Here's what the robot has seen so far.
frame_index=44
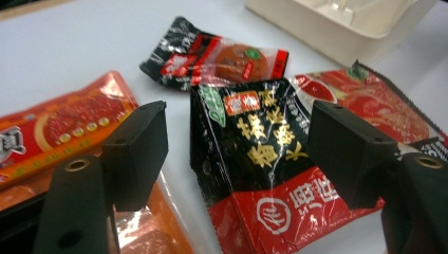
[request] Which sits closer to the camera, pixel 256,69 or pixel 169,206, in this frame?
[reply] pixel 169,206
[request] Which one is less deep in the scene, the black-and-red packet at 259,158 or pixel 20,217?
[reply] pixel 20,217
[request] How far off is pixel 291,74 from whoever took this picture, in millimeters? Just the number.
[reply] 277
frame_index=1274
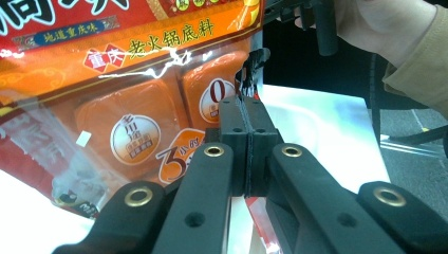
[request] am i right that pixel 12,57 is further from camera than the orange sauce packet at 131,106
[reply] nope
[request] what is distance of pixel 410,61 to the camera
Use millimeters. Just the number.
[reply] 263
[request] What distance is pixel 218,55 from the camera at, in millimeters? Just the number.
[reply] 165
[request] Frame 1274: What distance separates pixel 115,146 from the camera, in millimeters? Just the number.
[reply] 147
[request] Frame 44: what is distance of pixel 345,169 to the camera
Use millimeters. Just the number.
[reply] 83
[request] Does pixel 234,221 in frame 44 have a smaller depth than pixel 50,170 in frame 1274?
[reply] yep
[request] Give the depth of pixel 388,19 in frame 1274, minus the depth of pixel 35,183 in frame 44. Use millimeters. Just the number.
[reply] 85
